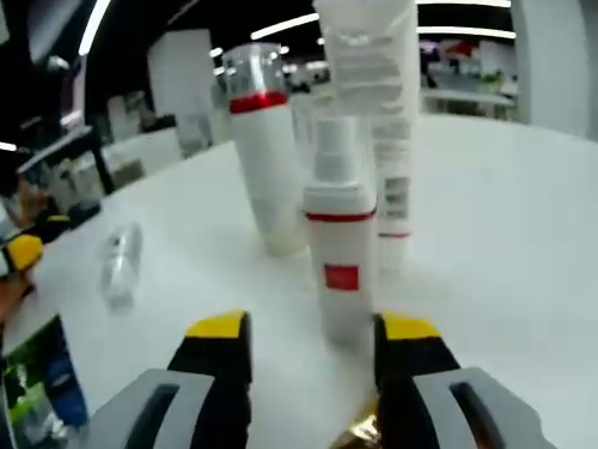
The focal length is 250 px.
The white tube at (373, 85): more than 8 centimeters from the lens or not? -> Yep.
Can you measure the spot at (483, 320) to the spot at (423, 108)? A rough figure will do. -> About 231 centimeters.
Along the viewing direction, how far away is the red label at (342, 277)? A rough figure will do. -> About 11 centimeters.
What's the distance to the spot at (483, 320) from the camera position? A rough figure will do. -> About 12 centimeters.
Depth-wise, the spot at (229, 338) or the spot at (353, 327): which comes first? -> The spot at (229, 338).
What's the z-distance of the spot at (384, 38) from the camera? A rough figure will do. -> About 10 centimeters.
